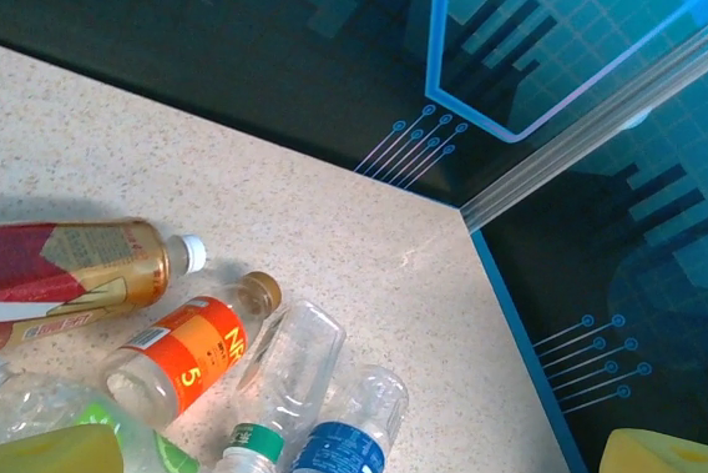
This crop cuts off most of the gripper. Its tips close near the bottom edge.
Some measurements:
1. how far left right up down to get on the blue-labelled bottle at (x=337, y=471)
Left by 15 mm; down by 205 mm
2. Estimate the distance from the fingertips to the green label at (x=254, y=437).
257 mm
